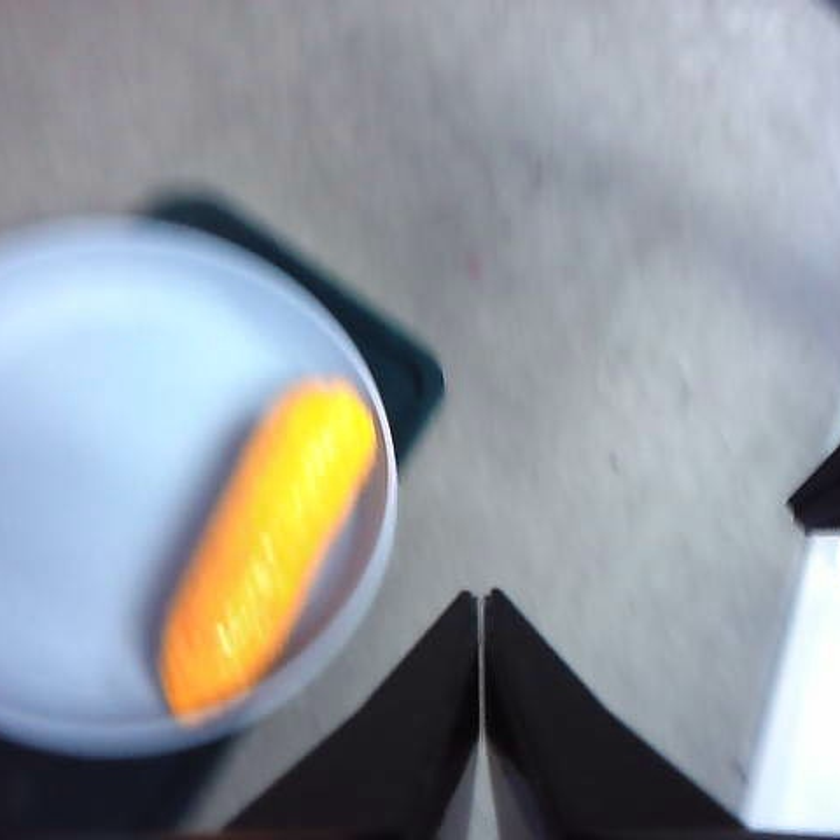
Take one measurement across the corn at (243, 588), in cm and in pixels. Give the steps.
Real span ≈ 14.6 cm
Edges: (178, 720), (347, 382)
Apparent span = √((347 − 178)² + (720 − 382)²) = 378 px
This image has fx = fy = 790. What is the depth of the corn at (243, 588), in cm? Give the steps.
Distance from the camera = focal length × real span ÷ apparent span = 790 × 14.6 ÷ 378 = 30.5 cm
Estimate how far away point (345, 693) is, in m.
0.34
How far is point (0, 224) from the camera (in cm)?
35.6
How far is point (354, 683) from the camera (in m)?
0.34
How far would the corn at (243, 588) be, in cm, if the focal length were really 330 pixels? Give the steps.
Distance from the camera = focal length × real span ÷ apparent span = 330 × 14.6 ÷ 378 = 12.7 cm
